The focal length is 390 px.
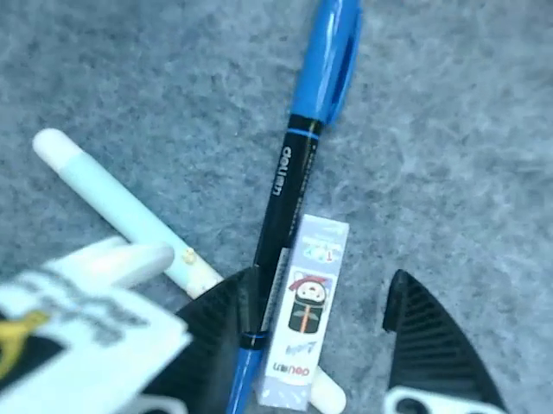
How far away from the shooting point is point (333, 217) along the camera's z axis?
0.456ft

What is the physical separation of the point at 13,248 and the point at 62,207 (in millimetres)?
27

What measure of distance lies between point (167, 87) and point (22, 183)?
0.218 ft

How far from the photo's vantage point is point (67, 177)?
0.462ft

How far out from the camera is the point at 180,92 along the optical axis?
0.138 meters

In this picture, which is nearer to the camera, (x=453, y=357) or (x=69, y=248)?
(x=453, y=357)

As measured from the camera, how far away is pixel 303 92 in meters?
0.131

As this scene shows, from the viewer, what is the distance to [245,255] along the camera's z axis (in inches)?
5.66

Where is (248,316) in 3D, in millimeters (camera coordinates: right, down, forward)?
(-12, 32, 115)

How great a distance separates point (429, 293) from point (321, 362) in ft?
0.183

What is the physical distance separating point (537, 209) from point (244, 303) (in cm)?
10.4

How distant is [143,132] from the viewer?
14.1 cm

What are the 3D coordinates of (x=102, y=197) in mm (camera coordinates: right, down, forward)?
(-67, -4, 141)

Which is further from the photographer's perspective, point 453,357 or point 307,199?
point 307,199

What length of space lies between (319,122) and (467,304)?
8.4 cm

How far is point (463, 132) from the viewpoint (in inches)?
5.20

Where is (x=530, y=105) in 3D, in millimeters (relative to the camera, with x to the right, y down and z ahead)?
(80, -34, 130)

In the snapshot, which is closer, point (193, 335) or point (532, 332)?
point (193, 335)

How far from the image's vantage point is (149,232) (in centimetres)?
14.2

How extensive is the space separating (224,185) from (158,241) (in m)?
0.031

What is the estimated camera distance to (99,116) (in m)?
0.141
